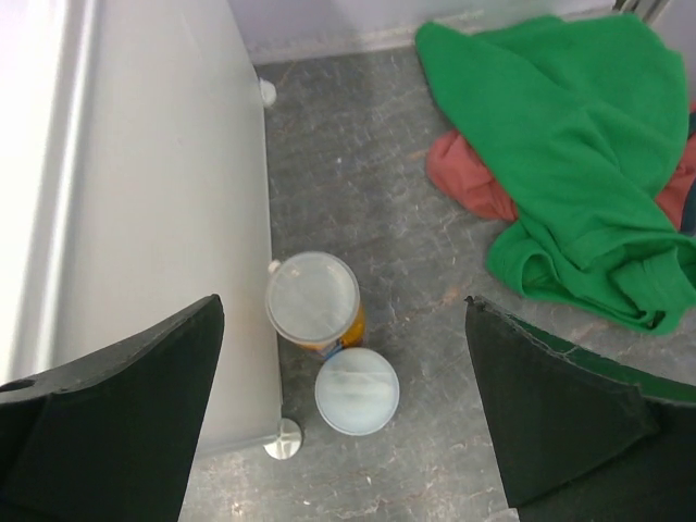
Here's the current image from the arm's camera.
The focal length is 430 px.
The z-distance from the camera to the crumpled green cloth at (566, 143) is 0.387 m.
The camera is separated from the spot at pixel (338, 97) by 0.524 m.
The 3D distance between the spot at pixel (679, 501) and the crumpled green cloth at (566, 143) comes to 0.392 m.
Of the spot at pixel (266, 378) and the spot at pixel (679, 501), the more remote from the camera is the spot at pixel (266, 378).
